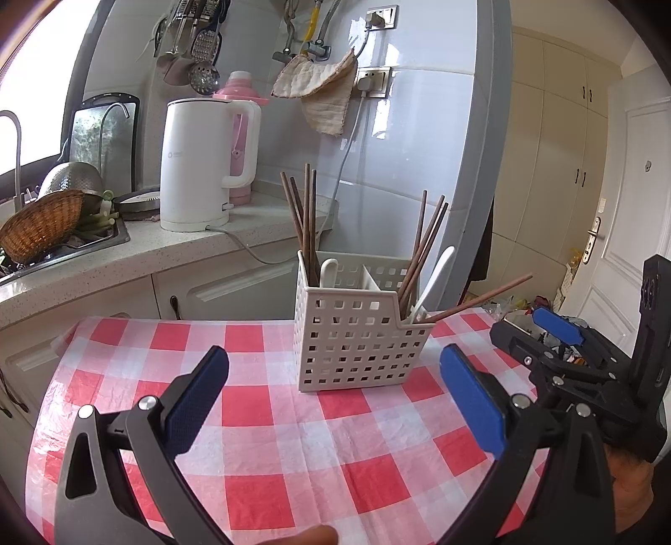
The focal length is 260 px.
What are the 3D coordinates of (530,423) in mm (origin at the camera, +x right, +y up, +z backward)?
(61, -46, -54)

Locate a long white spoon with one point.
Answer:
(432, 281)

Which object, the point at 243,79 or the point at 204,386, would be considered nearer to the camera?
the point at 204,386

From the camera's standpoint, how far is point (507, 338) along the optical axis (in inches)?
5.54

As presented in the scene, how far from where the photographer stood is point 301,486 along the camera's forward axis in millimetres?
176

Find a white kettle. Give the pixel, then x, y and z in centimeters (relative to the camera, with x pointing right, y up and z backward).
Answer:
(197, 164), at (-23.8, 19.5, -37.7)

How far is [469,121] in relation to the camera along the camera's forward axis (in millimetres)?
389

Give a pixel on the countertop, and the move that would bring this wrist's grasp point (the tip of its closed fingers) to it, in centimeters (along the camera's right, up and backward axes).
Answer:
(139, 256), offset (-30.3, 6.5, -18.8)

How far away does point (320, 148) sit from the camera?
630mm

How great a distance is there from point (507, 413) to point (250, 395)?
268 mm

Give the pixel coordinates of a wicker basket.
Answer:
[40, 224]

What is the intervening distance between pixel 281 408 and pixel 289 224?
0.397 metres

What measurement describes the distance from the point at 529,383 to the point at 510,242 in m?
1.942

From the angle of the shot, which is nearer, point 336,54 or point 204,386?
point 204,386

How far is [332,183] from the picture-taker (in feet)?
2.097

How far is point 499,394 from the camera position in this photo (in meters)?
0.072

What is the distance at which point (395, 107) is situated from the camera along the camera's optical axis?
18.63 inches

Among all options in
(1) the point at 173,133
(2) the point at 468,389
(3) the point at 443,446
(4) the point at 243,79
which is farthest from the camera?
(4) the point at 243,79

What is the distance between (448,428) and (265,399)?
22.1cm

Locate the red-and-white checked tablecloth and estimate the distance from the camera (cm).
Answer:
[260, 424], 23.2 cm

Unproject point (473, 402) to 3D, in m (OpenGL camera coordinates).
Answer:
(0.053, -0.048, -0.080)

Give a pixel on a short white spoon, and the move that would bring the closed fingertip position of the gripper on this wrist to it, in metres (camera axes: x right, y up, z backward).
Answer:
(328, 271), offset (-0.006, 0.040, -0.131)

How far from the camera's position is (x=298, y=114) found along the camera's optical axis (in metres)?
0.645
